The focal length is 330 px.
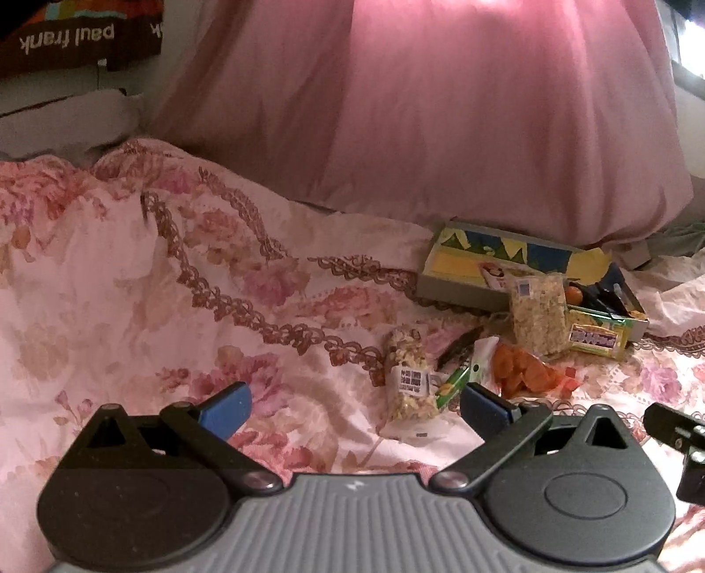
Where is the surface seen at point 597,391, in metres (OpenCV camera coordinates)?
(0.282, 0.100, 0.300)

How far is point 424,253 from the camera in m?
0.526

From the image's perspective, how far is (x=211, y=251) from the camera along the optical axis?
0.470 meters

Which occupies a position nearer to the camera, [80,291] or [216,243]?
[80,291]

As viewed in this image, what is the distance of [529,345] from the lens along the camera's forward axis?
348 mm

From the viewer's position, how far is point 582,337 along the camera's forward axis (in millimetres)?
347

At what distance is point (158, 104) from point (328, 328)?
0.864 metres

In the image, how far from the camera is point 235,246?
49.3 cm

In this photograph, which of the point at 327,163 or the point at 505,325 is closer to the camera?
the point at 505,325

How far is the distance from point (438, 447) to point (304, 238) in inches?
18.21

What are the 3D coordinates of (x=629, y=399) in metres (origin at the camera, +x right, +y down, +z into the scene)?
(0.318, 0.109, 0.273)

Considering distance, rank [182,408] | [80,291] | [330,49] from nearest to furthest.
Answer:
[182,408], [80,291], [330,49]

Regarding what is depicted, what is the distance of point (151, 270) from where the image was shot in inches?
15.34

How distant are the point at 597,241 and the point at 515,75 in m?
0.416

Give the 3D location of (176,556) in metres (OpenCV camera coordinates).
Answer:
(-0.029, 0.040, 0.035)

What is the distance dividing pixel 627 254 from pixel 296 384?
28.95 inches

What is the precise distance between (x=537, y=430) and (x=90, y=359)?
428mm

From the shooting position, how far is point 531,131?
0.570m

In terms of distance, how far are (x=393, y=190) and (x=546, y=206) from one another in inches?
14.44

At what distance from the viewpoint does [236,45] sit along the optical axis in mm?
577

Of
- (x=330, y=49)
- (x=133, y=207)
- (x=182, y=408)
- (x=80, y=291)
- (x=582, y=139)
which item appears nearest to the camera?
(x=182, y=408)

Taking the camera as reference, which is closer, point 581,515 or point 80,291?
point 581,515

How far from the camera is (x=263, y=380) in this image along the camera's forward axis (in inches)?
13.18
